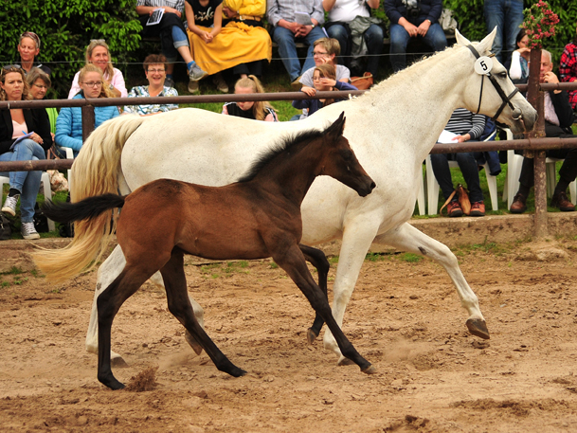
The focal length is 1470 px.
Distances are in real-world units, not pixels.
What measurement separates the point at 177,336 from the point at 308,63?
8421 millimetres

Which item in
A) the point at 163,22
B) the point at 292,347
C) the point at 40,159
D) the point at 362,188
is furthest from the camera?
the point at 163,22

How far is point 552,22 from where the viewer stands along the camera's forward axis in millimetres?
14652

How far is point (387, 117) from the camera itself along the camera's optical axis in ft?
32.3

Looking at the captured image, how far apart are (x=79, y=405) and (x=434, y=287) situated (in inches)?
234

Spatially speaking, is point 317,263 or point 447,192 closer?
point 317,263

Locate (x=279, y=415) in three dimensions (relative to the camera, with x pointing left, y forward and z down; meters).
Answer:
(0.05, 7.13, 0.97)

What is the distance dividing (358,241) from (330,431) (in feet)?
9.28

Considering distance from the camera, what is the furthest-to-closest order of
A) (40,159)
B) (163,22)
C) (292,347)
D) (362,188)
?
(163,22)
(40,159)
(292,347)
(362,188)

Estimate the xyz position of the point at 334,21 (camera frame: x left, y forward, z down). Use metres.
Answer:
(-0.64, 20.25, -2.69)

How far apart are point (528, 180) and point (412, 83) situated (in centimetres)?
592

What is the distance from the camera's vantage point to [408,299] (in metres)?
12.2

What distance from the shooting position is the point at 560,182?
1579 cm

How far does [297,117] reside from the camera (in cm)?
1552

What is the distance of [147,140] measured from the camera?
985 centimetres

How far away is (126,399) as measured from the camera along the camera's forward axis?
758 cm

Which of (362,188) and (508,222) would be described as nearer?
(362,188)

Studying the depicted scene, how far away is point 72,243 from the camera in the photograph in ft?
32.4

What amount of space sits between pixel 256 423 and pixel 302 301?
5.42 m

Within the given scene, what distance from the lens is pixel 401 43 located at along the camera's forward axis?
64.4ft

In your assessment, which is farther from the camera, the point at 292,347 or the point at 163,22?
the point at 163,22

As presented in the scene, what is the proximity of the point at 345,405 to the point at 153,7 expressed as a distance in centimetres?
1339

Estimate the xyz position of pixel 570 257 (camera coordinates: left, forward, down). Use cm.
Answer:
(-274, 1421, 39)
